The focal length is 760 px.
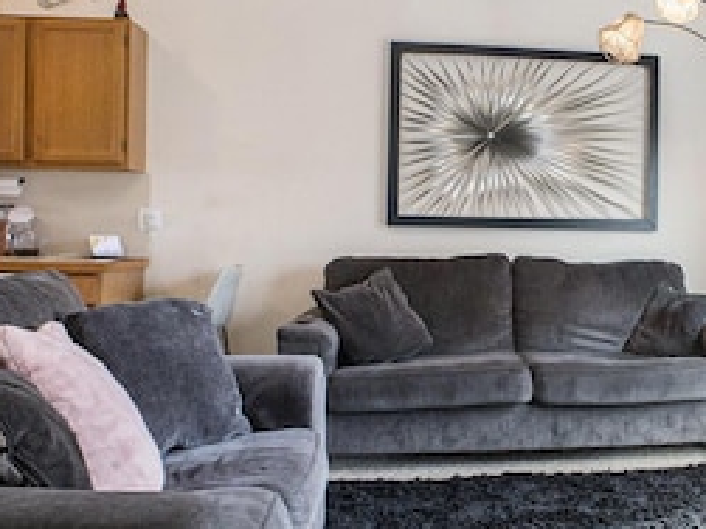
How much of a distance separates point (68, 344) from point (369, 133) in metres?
2.68

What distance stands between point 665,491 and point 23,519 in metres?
2.28

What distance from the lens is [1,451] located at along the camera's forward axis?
1.40 metres

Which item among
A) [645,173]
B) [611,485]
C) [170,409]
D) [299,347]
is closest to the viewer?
[170,409]

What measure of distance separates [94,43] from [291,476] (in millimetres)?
2962

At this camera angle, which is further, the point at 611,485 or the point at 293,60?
the point at 293,60

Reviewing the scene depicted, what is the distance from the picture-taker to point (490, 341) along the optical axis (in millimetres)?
3821

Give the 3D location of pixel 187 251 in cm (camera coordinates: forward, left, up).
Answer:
(441, 80, 8)

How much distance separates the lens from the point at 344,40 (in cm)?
427

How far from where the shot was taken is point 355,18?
4.27m

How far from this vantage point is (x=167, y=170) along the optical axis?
14.5 feet

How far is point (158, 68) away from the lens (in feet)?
14.4

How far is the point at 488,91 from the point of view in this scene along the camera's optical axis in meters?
4.16

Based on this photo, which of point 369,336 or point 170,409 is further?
point 369,336

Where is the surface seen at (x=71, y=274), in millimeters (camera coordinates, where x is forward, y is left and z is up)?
(3987, 1213, -35)

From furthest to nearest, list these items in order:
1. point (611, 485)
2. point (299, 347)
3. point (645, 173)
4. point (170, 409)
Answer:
1. point (645, 173)
2. point (299, 347)
3. point (611, 485)
4. point (170, 409)

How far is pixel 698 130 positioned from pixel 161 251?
9.94 feet

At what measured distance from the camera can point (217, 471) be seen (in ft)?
6.26

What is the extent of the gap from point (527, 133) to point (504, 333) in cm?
114

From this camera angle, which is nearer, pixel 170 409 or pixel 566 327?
pixel 170 409

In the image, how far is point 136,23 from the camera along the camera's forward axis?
171 inches

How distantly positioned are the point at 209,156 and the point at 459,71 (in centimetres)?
140

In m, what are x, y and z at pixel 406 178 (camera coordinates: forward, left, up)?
(4.24, -0.32, 0.47)
